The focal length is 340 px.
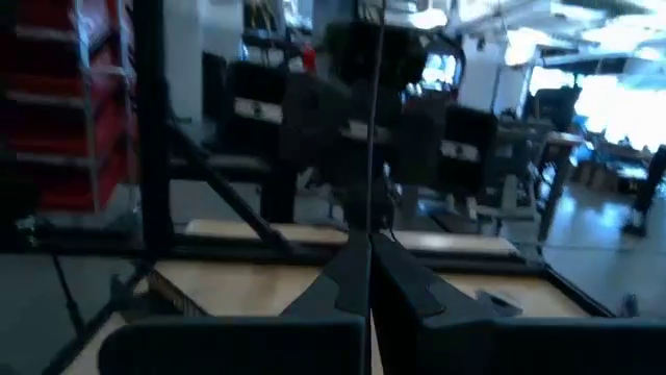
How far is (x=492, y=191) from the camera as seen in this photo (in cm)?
238.3

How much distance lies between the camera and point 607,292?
236.2 cm

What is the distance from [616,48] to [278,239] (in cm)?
552.3

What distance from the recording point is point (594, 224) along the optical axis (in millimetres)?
3785

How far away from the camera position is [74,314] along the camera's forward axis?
0.435 metres

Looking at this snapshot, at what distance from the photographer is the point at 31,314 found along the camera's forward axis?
0.433 m

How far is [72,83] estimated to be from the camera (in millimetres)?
1756

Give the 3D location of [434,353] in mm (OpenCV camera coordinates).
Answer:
(15, 25, 52)

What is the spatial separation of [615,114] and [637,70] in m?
0.555

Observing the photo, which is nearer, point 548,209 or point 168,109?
point 168,109

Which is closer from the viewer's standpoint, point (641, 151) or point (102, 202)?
point (102, 202)

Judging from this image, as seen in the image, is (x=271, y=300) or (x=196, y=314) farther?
(x=271, y=300)

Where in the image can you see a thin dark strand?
(370,124)

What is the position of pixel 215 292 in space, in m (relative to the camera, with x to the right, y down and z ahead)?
(-0.185, 0.157, 0.516)

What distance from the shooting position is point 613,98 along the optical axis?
4.356 meters

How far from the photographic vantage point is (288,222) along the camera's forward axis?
104.9 centimetres

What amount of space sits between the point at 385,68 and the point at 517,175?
2463 mm

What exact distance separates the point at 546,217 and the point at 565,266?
0.413 m
